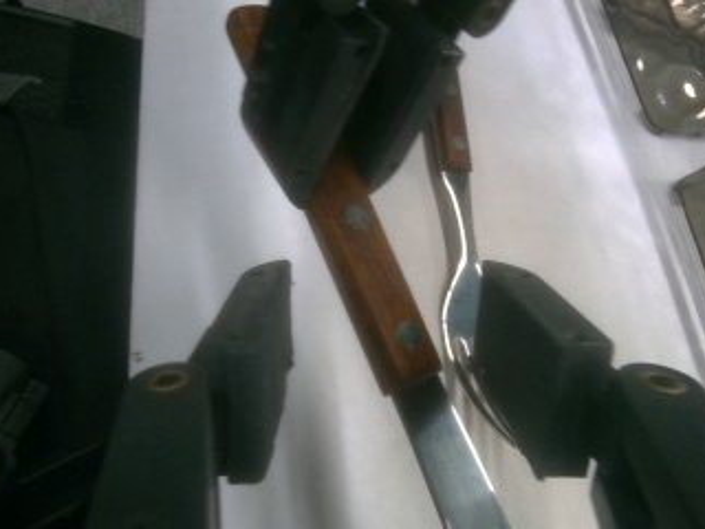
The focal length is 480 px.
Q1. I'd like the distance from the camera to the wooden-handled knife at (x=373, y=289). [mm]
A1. Approximately 98 millimetres.

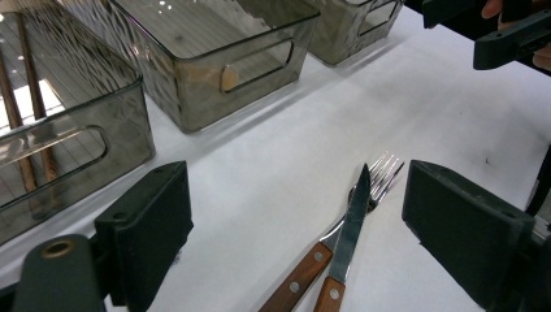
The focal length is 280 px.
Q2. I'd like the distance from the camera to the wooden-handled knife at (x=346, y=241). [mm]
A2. Approximately 205 millimetres.

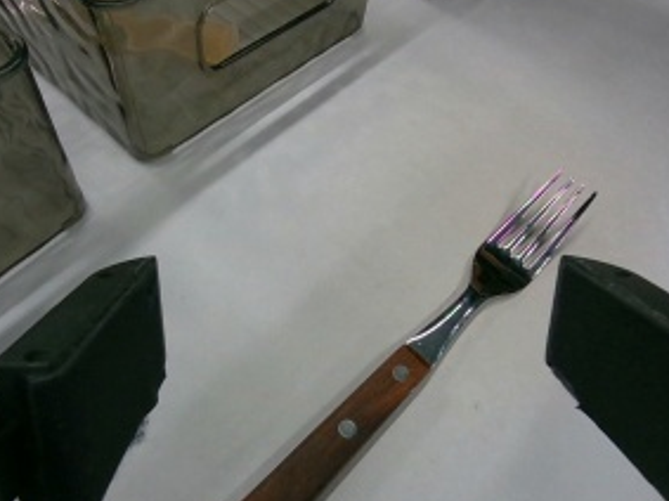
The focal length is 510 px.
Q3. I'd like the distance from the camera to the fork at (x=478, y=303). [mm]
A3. Approximately 204 millimetres.

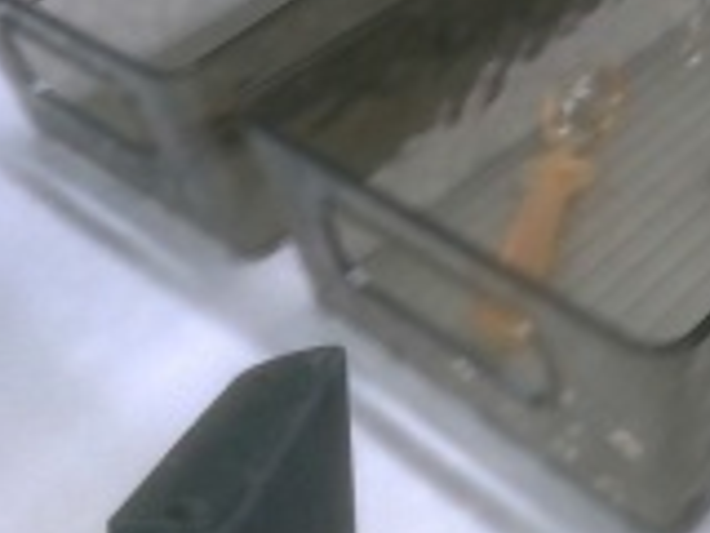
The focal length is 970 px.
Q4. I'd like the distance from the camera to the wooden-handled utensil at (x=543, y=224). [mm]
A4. Approximately 314 millimetres.

